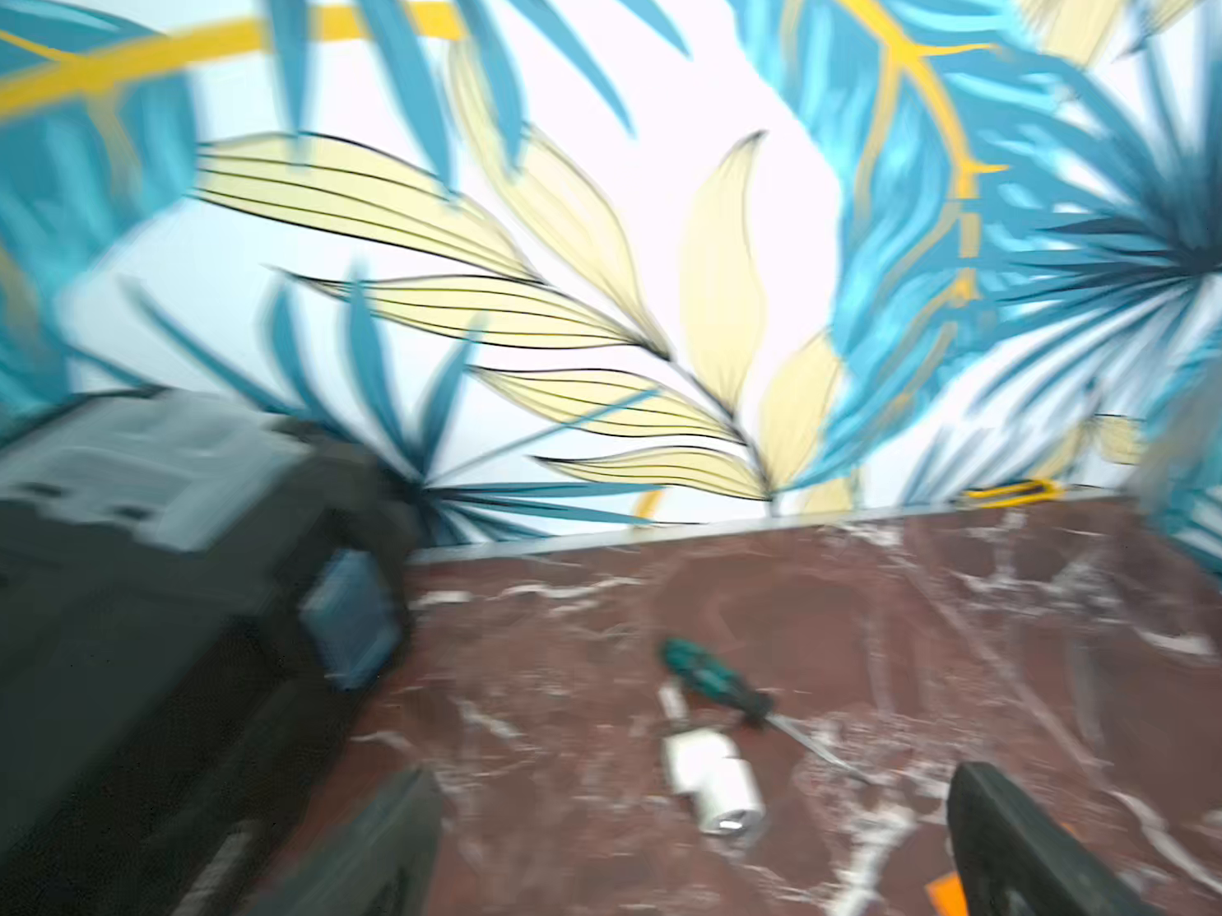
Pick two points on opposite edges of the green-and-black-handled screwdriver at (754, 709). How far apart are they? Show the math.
True span: about 15.2 cm
Endpoints: (663, 644), (831, 764)
Apparent span = sqrt((831 - 663)^2 + (764 - 644)^2) = 206 px
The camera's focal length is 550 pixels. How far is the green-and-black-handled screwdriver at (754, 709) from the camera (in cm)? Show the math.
Depth = focal length * true span / apparent span = 550 * 15.2 / 206 = 40.6 cm
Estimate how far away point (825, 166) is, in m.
0.41
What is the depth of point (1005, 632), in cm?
53.2
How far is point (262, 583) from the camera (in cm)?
27.1
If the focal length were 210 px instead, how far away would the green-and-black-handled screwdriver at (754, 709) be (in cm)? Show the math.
Depth = focal length * true span / apparent span = 210 * 15.2 / 206 = 15.5 cm
